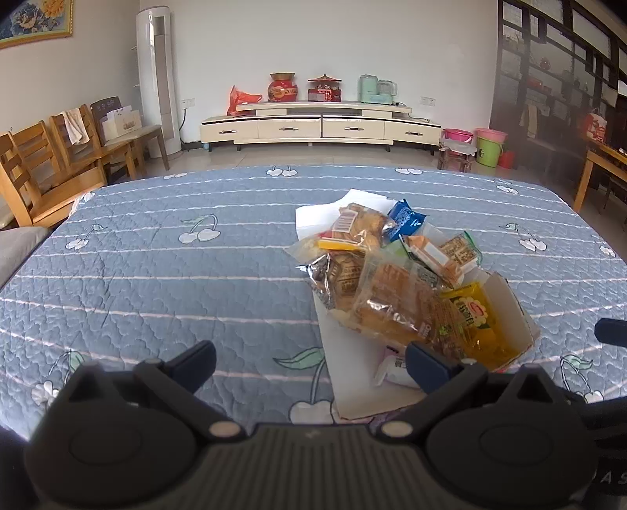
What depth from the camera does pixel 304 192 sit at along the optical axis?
1.635 feet

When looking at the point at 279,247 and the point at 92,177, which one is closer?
the point at 279,247

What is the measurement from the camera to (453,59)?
6.237ft

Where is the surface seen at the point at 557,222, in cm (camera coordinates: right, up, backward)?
(52.0, 11.3, -45.1)

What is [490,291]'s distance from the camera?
0.23 m

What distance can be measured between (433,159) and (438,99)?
0.63 metres

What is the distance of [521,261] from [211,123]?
261.2 centimetres

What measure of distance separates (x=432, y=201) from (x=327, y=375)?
38.7 centimetres

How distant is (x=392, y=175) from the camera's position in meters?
0.57

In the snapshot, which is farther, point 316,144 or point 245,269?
point 316,144

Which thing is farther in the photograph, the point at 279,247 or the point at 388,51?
the point at 388,51

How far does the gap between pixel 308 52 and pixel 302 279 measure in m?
2.55

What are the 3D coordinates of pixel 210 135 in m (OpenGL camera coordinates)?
(-0.915, 1.260, -2.313)

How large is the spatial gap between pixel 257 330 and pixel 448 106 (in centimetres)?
286.4

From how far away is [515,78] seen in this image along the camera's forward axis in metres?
1.89

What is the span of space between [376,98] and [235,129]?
1257mm

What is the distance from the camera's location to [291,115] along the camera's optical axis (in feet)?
7.37

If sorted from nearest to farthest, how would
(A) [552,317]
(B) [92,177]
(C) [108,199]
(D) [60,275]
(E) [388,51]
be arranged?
(A) [552,317], (D) [60,275], (C) [108,199], (B) [92,177], (E) [388,51]

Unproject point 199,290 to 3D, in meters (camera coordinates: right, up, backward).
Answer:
(-0.123, -0.016, -0.304)

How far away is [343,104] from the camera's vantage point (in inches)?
83.56

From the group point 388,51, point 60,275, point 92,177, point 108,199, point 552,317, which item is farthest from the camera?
point 388,51

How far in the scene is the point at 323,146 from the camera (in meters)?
2.45

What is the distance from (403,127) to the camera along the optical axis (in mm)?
2221
